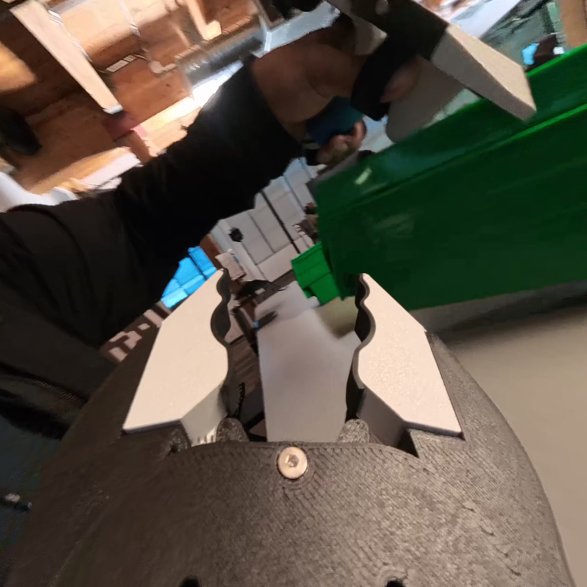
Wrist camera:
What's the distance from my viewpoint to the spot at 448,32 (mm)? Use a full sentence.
From the viewpoint of this photo, the spot at 448,32 is 127 millimeters away.
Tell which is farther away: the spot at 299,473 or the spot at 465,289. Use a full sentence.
Of the spot at 299,473 and the spot at 465,289, the more remote from the camera is the spot at 465,289.
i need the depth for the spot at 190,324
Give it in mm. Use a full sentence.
Looking through the camera, the spot at 190,324 is about 91 millimeters away.
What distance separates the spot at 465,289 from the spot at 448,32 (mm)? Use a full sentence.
The actual distance between the spot at 465,289 and the spot at 448,32 is close to 154 millimeters.
